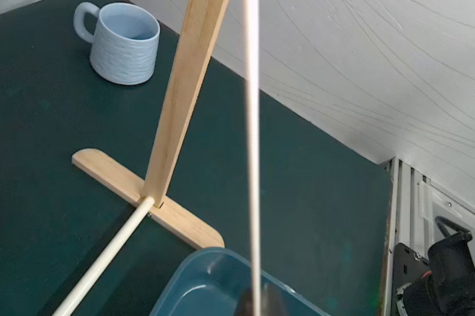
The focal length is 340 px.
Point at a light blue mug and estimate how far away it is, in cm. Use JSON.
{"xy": [124, 49], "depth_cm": 51.4}
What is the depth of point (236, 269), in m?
0.380
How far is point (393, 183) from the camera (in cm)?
67.2
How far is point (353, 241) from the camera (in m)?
0.537
